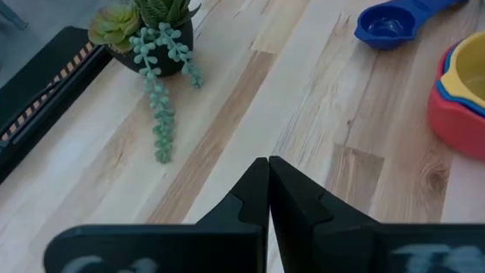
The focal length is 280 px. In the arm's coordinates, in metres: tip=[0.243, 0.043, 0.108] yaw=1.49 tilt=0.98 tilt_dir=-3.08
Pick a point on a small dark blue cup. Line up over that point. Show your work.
Small dark blue cup: at (393, 22)
Where the gripper would land: (290, 240)
Error right in the image ≈ 0.126 m
Error up in the image ≈ 0.195 m
Image right, in the arm's axes = (cos(yaw), sin(yaw)) = (cos(1.49), sin(1.49)) = (0.081, 0.997)
Image up, in the arm's axes = (-sin(yaw), cos(yaw)) = (-0.997, 0.081)
Move = error right × image right + error up × image up = 0.126 × (0.081, 0.997) + 0.195 × (-0.997, 0.081) = (-0.184, 0.141) m
Goal = tip + move = (0.243, 0.043) + (-0.184, 0.141) = (0.059, 0.184) m
Length of the move = √((-0.184)² + 0.141²) = 0.232 m
Lined up before the move (within 0.02 m)? 0.232 ≥ 0.02, so no
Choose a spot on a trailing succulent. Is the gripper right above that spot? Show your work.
Trailing succulent: at (156, 14)
Where the gripper would land: (290, 240)
Error right in the image ≈ -0.104 m
Error up in the image ≈ 0.196 m
Image right, in the arm's axes = (cos(yaw), sin(yaw)) = (cos(1.49), sin(1.49)) = (0.081, 0.997)
Image up, in the arm's axes = (-sin(yaw), cos(yaw)) = (-0.997, 0.081)
Move = error right × image right + error up × image up = -0.104 × (0.081, 0.997) + 0.196 × (-0.997, 0.081) = (-0.204, -0.088) m
Goal = tip + move = (0.243, 0.043) + (-0.204, -0.088) = (0.039, -0.045) m
Length of the move = √((-0.204)² + (-0.088)²) = 0.222 m
Lined up (within 0.02 m)? 0.222 ≥ 0.02, so no
